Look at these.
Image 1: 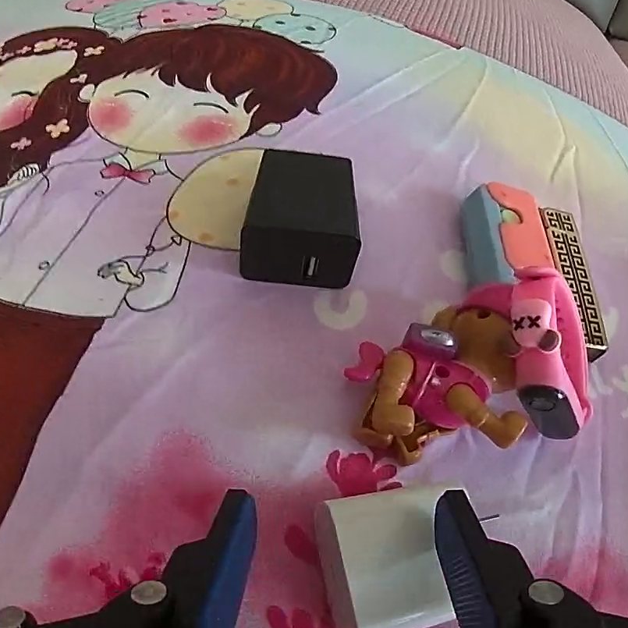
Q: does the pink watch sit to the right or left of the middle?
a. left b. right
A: b. right
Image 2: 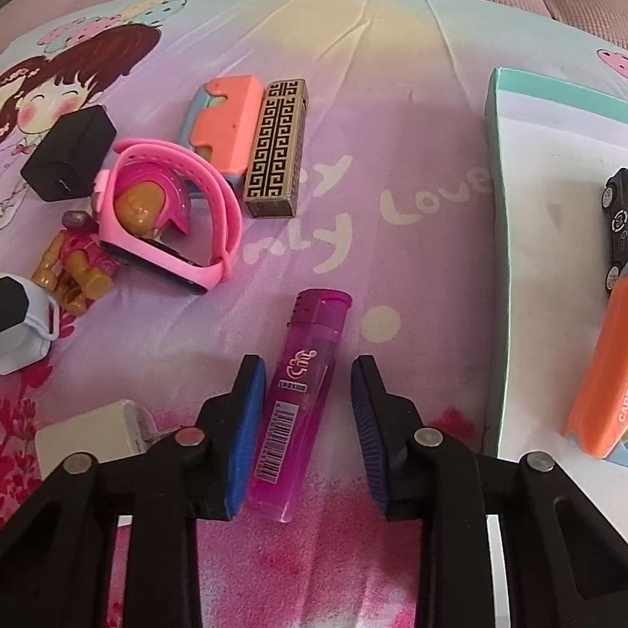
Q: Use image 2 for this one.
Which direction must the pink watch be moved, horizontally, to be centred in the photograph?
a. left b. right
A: b. right
